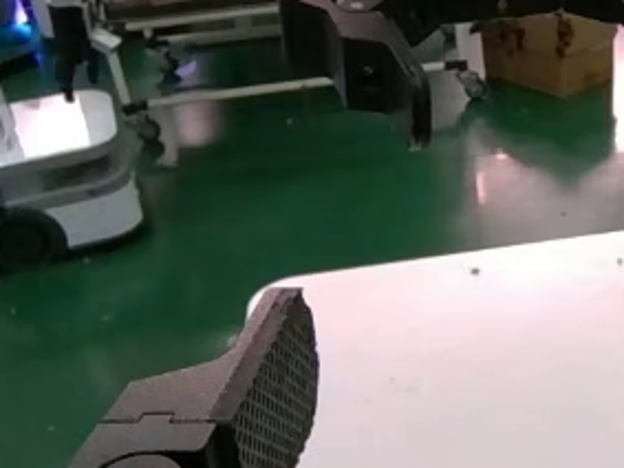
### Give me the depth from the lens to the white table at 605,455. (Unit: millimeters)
700 millimeters.

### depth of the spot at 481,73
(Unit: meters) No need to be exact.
2.75 meters.

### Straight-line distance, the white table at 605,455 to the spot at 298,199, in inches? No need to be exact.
62 inches.

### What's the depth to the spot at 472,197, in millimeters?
2116 millimeters.

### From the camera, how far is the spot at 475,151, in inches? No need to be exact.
91 inches.

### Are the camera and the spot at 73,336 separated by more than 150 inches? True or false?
False.

